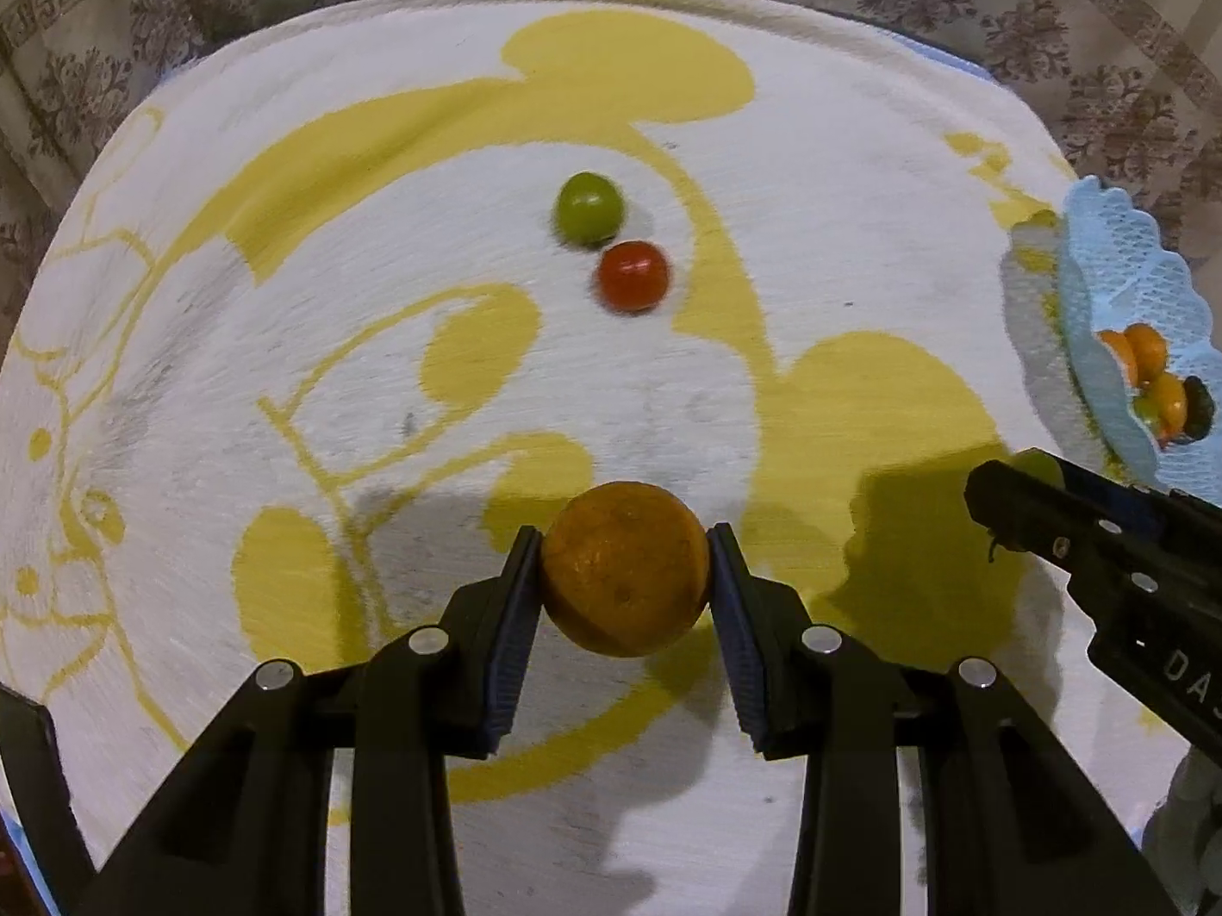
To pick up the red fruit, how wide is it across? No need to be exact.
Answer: Around 29 mm.
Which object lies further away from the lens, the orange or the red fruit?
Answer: The red fruit.
